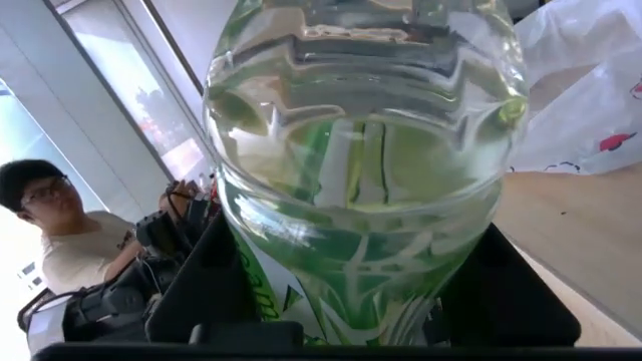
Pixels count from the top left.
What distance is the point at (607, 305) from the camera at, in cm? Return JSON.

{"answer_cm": 21.4}

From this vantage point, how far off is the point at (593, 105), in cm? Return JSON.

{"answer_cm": 29.8}

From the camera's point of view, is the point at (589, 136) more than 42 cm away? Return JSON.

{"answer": false}

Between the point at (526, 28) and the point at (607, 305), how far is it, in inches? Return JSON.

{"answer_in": 17.3}

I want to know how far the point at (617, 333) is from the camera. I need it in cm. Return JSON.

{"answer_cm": 20.2}

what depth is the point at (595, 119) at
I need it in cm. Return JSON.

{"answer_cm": 29.9}

